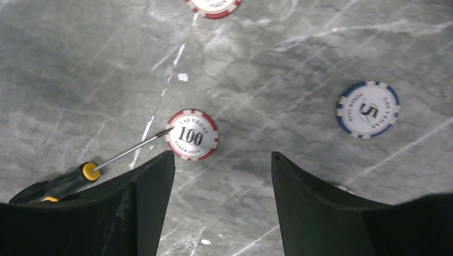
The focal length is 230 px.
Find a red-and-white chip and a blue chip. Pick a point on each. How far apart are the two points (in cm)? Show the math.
Red-and-white chip: pixel (192, 138), depth ≈ 17.4 cm
Blue chip: pixel (368, 108), depth ≈ 15.7 cm
Difference in the image plane ≈ 12.5 cm
Depth difference = 17.4 − 15.7 = 1.7 cm
Total distance = √(difference in the image plane² + depth difference²) = √(12.5² + 1.7²) = 12.6 cm
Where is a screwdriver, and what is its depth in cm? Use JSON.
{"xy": [49, 190], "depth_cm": 17.8}
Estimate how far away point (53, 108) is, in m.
0.18
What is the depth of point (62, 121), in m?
0.18
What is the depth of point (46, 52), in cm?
16.8
